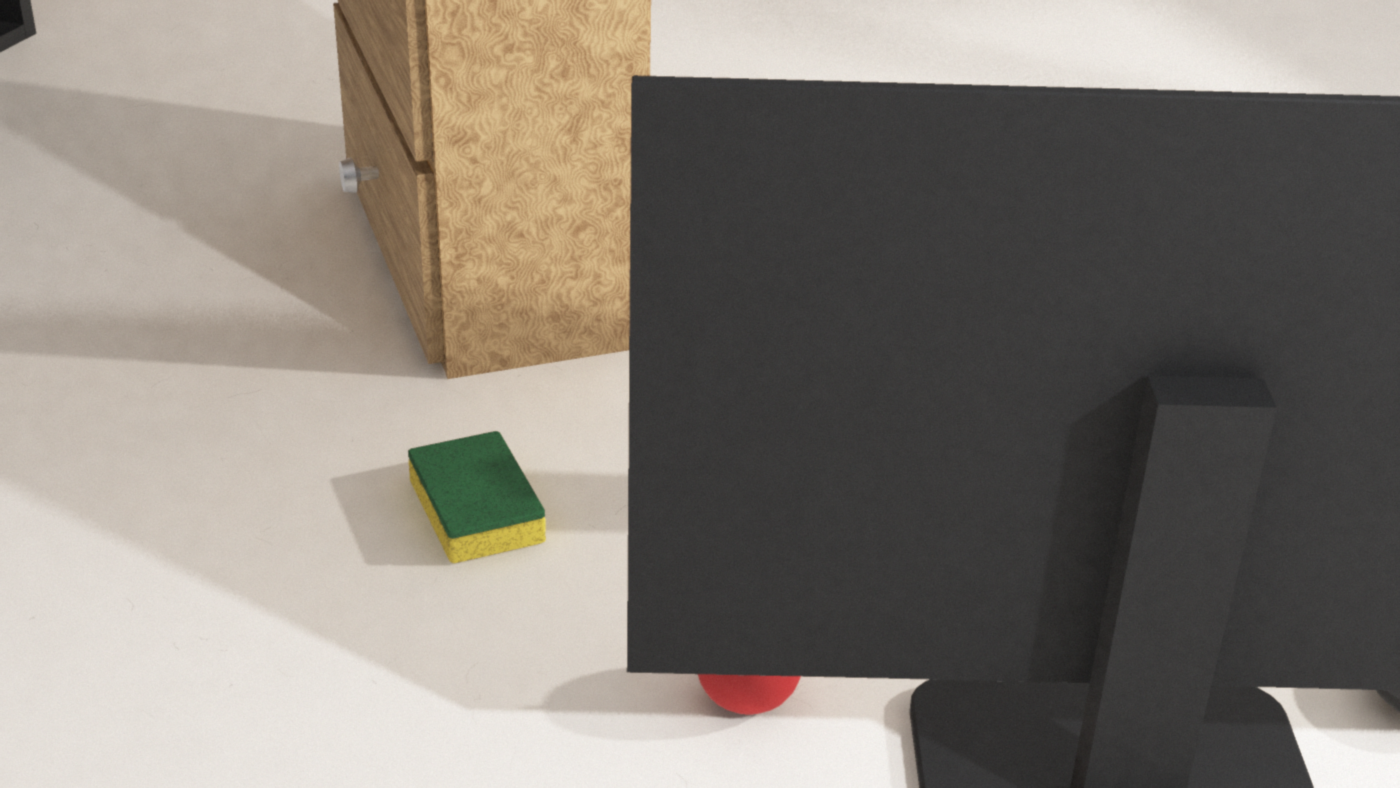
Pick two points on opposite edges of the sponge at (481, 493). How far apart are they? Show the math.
Actual span ≈ 6.9 cm
Opposite edges: (424, 507), (529, 483)
Span in pixels = √((529 - 424)² + (507 - 483)²) = 108 px
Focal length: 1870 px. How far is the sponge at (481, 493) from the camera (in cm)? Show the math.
Depth = focal length · actual span / span in pixels = 1870 · 6.9 / 108 = 119.5 cm
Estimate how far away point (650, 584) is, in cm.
95.7
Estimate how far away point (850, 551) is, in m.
0.945
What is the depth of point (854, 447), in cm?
90.9
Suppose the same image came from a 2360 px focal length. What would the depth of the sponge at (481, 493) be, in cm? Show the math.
Depth = focal length · actual span / span in pixels = 2360 · 6.9 / 108 = 150.8 cm
